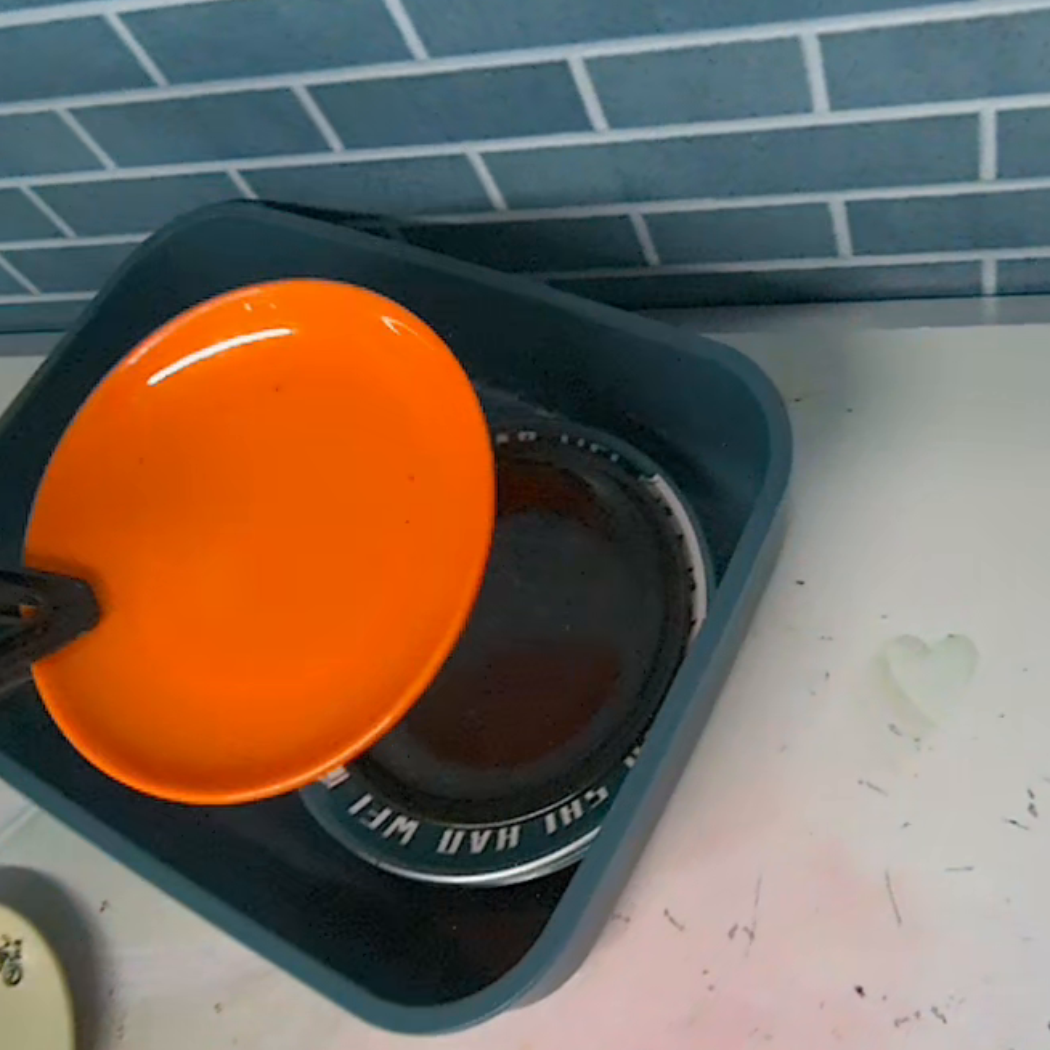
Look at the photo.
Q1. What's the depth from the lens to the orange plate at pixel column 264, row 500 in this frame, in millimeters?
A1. 346 mm

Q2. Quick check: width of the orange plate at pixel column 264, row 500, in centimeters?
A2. 14.1 cm

